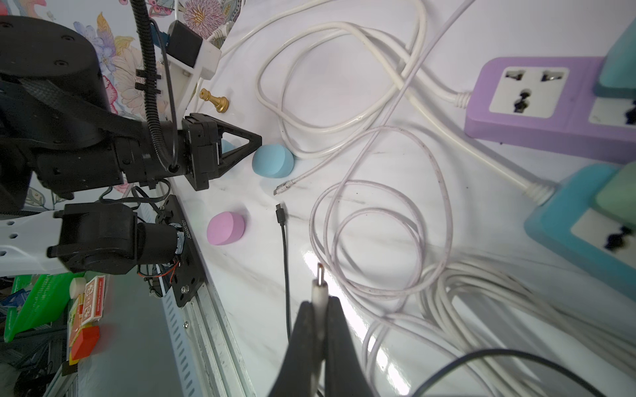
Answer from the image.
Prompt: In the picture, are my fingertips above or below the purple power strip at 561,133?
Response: below

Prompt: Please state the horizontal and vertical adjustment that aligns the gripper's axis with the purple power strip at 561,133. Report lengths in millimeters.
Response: right: 156, then up: 56

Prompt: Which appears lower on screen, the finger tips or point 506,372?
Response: point 506,372

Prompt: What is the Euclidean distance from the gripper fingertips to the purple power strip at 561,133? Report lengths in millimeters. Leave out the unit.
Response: 183

